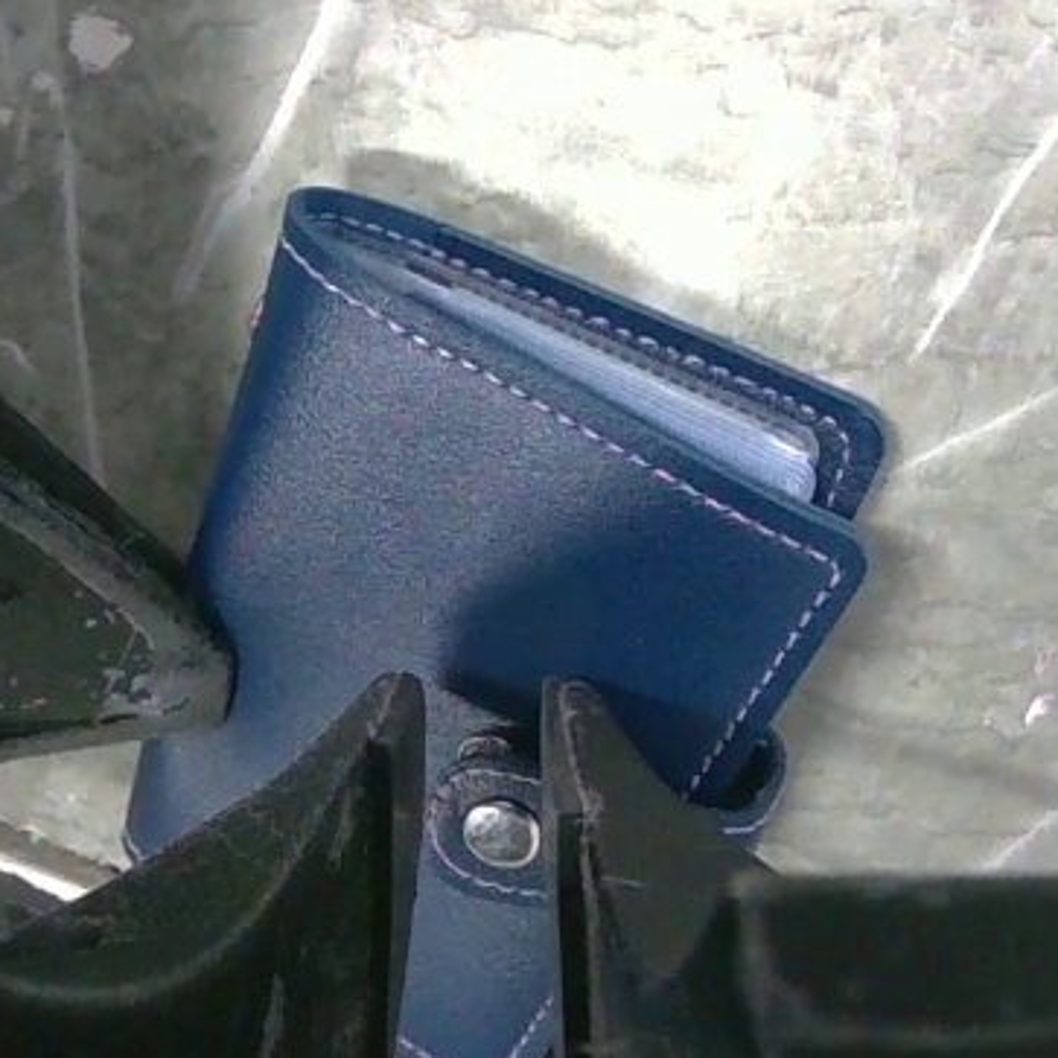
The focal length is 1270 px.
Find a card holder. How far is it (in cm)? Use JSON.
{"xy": [526, 540], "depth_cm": 14.4}
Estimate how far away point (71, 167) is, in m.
0.17
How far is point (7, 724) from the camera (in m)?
0.16
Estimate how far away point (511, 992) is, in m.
0.17
